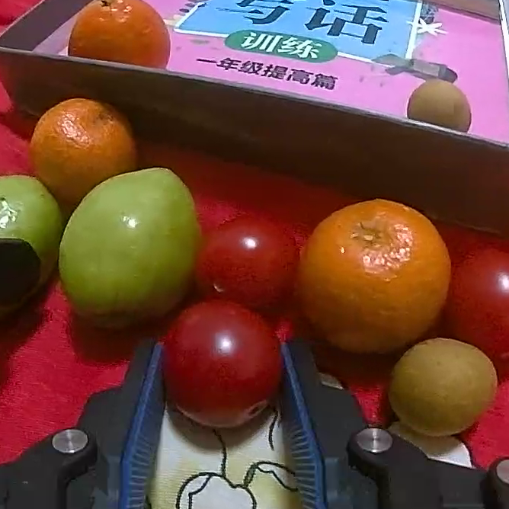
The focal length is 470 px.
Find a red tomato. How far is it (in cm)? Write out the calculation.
Location: (222, 363)
Edge pixels: (166, 337), (275, 391)
Size in the image = √((275 − 166)² + (391 − 337)²) = 122 px
True size ≈ 2.9 cm
Distance = focal length × true size ÷ size in the image = 470 × 2.9 ÷ 122 = 11.2 cm
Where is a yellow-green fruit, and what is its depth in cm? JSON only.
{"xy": [443, 383], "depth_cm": 9.8}
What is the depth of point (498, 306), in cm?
10.4
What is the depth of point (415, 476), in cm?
6.5
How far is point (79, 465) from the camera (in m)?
0.072
